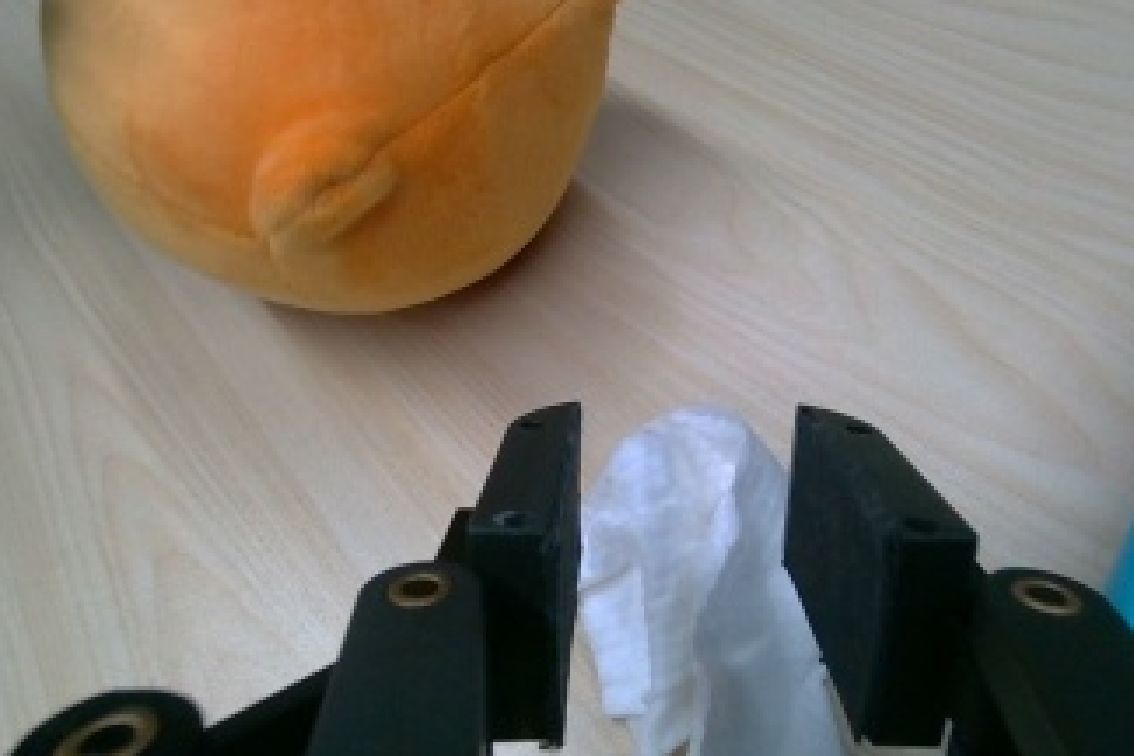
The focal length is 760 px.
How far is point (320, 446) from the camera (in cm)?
20.1
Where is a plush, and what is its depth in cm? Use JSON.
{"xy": [327, 138], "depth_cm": 14.9}
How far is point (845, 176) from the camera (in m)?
0.220
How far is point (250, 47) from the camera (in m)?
0.145
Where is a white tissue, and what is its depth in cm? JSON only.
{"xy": [691, 610], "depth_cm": 13.6}
